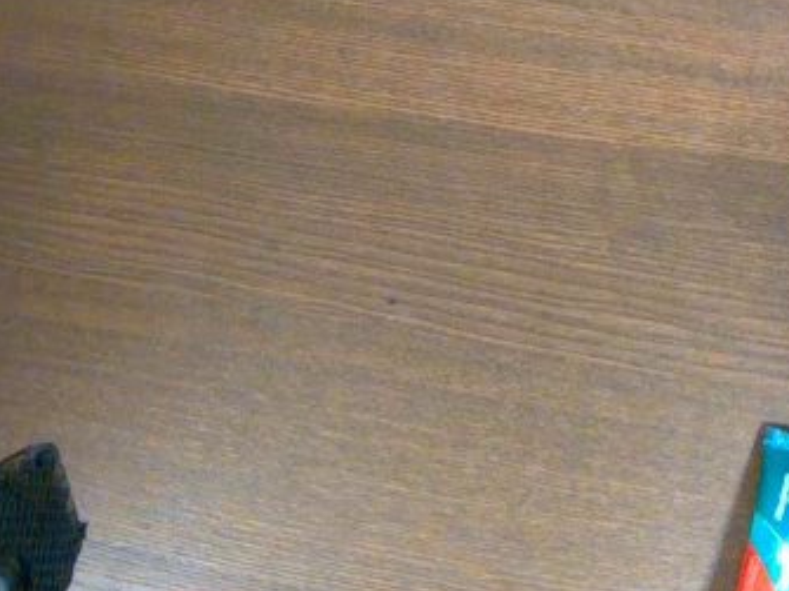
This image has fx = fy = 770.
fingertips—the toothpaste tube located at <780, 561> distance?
290 mm
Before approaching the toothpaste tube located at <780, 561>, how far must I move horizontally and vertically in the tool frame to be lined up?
right: 141 mm / down: 203 mm
